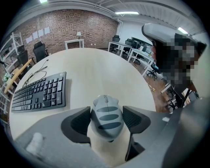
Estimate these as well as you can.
please estimate depth for pixel (80, 55)
(in centimetres) Digits only. 34.0
Is pixel (82, 49) less than 20 centimeters away from where the picture was taken? (Y/N) N.
What is the depth value of pixel (96, 76)? (in centimetres) Digits only. 20.2
how far between pixel (132, 40) and pixel (96, 76)
(in centimetres) Digits only. 428.4
Measure how far pixel (135, 97) and pixel (105, 72) are from each other. (in centimetres) Digits only. 16.6
How much extra distance from the camera does pixel (105, 72) have compared with pixel (125, 97)? (in centimetres) Digits only. 7.4
distance from camera to pixel (132, 40)? (in centimetres) Digits only. 260.4
